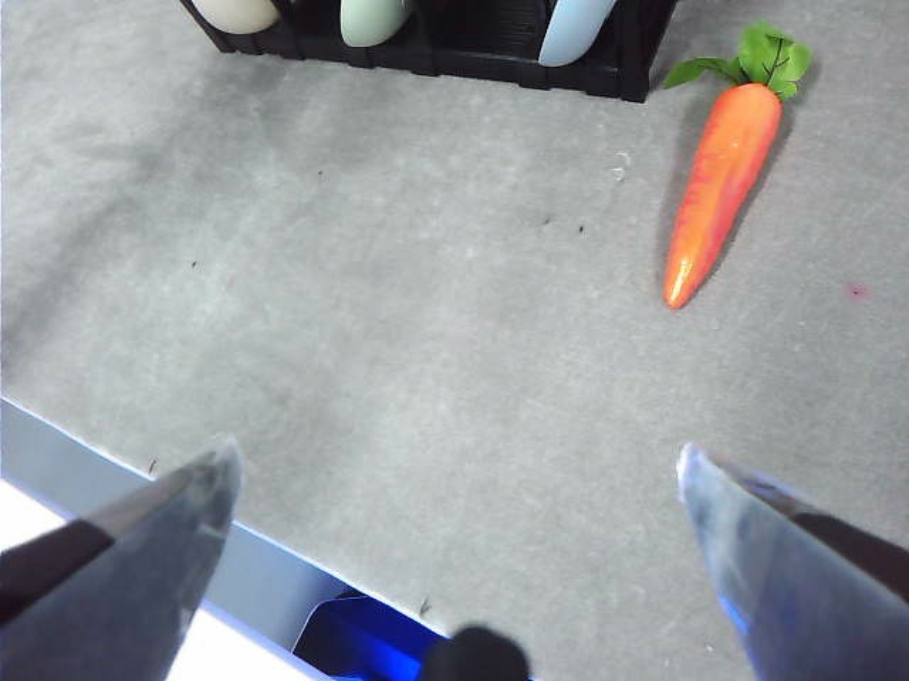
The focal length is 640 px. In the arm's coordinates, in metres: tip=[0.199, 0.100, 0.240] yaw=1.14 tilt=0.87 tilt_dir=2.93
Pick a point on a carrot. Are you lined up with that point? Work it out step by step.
Carrot: at (723, 185)
Where the gripper would land if lowered straight down: (574, 586)
Error right in the image ≈ 0.103 m
Error up in the image ≈ 0.208 m
Image right, in the arm's axes = (cos(yaw), sin(yaw)) = (cos(1.14), sin(1.14)) = (0.418, 0.909)
Image up, in the arm's axes = (-sin(yaw), cos(yaw)) = (-0.909, 0.418)
Move = error right × image right + error up × image up = 0.103 × (0.418, 0.909) + 0.208 × (-0.909, 0.418) = (-0.146, 0.181) m
Goal = tip + move = (0.199, 0.100) + (-0.146, 0.181) = (0.053, 0.281) m
Distance to move = √((-0.146)² + 0.181²) = 0.233 m
Lined up (within 0.02 m)? 0.233 ≥ 0.02, so no
